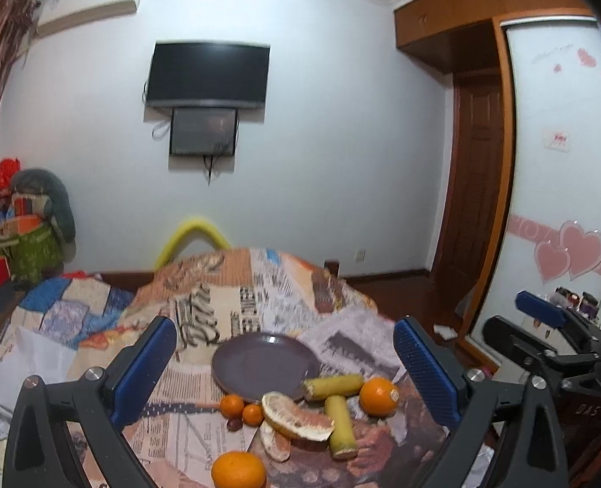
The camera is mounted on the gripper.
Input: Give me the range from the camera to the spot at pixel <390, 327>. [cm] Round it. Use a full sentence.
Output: Measured from the camera, the spot at pixel <390, 327> is 63 cm away.
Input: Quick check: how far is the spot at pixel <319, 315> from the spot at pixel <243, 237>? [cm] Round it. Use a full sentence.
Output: The spot at pixel <243, 237> lies at a distance from the spot at pixel <319, 315> of about 118 cm.
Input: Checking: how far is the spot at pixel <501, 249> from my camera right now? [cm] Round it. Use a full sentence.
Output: In this image, the depth of the spot at pixel <501, 249> is roughly 113 cm.
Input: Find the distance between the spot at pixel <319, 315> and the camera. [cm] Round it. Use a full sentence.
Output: From the viewpoint of this photo, the spot at pixel <319, 315> is 65 cm away.
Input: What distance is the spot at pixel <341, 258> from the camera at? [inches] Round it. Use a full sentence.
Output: From the viewpoint of this photo, the spot at pixel <341, 258> is 81 in away.
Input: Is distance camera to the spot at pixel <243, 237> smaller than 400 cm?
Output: Yes.
